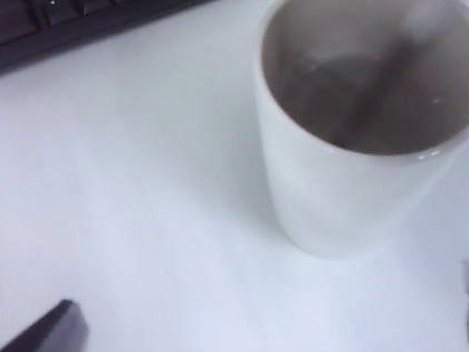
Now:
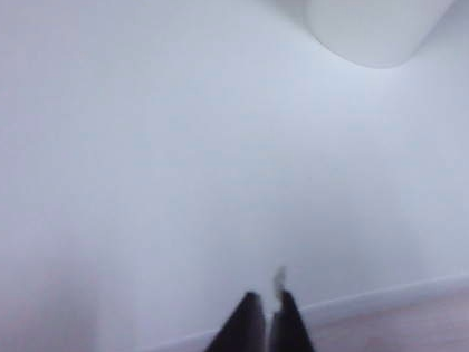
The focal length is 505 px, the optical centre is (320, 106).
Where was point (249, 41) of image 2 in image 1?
[228, 298]
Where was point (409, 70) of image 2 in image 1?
[401, 233]
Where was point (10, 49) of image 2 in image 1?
out of view
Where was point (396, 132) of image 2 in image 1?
[403, 345]
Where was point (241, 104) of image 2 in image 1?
out of view
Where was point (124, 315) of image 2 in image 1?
out of view
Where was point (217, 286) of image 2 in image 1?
out of view
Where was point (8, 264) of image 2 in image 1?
out of view
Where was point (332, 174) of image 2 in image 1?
out of view
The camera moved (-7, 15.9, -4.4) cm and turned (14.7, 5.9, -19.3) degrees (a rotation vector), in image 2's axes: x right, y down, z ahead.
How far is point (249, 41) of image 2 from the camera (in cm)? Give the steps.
Match in image 1: (228, 298)
Lens distortion: small
Corrected for the turn = (228, 298) rotated by (-14.7, -5.9, 19.3) degrees = (63, 412)
Shift in y = 412 − 41 = 371 px
Pixels from centre = 412 − 106 = 306 px
Depth = (focal length × move down − pixels from centre × move ahead) / shift = (505 × 15.9 − 306 × (-4.4)) / 371 = (8029.5 − (-1346.4)) / 371 = 9375.9 / 371 = 25.3 cm
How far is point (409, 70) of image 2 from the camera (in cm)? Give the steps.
Match in image 1: (401, 233)
Lens distortion: small
Corrected for the turn = (401, 233) rotated by (-14.7, -5.9, 19.3) degrees = (281, 394)
Shift in y = 394 − 70 = 324 px
Pixels from centre = 394 − 106 = 288 px
Depth = (focal length × move down − pixels from centre × move ahead) / shift = (505 × 15.9 − 288 × (-4.4)) / 324 = (8029.5 − (-1267.2)) / 324 = 9296.7 / 324 = 28.7 cm
